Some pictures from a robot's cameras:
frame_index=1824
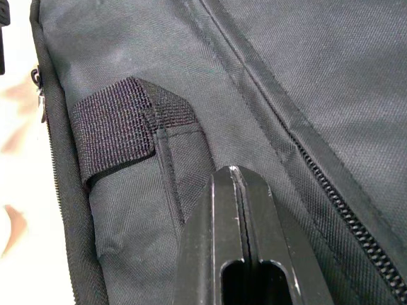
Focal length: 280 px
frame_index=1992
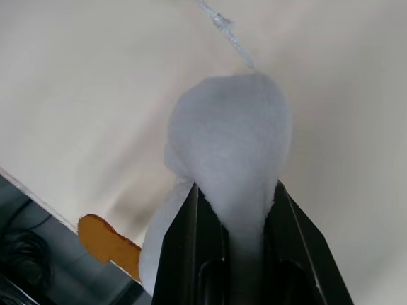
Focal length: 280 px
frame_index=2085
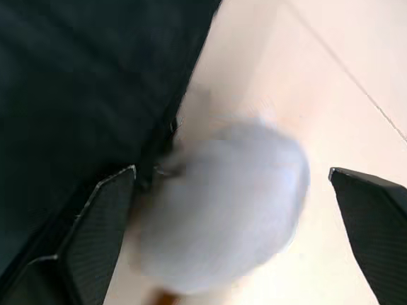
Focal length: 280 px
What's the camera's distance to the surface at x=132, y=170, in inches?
3.7 inches.
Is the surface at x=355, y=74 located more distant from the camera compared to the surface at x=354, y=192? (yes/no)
Yes.
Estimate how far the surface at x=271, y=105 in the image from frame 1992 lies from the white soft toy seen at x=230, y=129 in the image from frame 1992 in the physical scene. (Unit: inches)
0.5 inches.
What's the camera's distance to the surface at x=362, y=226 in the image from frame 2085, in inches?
3.2 inches.
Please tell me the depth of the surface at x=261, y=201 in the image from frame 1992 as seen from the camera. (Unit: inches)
2.6 inches.
